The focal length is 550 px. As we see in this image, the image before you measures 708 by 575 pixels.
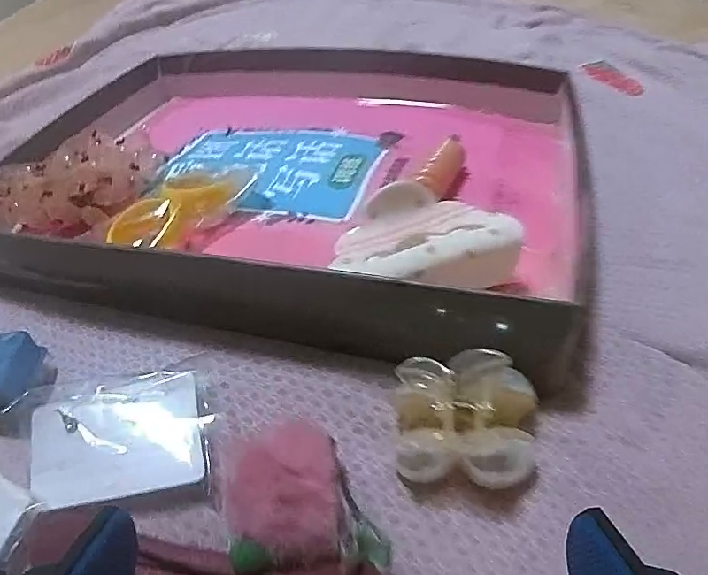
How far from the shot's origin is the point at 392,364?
0.183 m

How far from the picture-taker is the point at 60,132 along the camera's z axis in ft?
1.013

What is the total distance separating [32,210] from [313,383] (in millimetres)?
177

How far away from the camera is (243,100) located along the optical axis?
0.376 meters

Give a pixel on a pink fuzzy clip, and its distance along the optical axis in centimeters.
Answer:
(283, 491), 12.8 centimeters

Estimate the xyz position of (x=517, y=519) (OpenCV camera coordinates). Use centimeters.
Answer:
(4.8, 6.6, 14.2)

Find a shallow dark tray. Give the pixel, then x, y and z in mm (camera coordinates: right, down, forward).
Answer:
(268, 306), at (-29, 6, 182)

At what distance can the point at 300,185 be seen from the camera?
0.273 meters

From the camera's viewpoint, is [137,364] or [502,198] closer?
[137,364]

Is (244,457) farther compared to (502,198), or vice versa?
(502,198)

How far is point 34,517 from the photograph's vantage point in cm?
13.6

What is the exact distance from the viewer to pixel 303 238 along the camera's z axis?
0.785 ft

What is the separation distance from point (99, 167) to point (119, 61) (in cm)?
27.1

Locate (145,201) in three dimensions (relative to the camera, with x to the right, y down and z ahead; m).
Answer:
(-0.096, -0.042, 0.239)

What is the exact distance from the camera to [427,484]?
0.154 meters

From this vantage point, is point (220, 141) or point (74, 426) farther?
point (220, 141)

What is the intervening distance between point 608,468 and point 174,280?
0.524 feet

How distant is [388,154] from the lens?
0.957ft

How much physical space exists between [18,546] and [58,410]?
5.3 cm
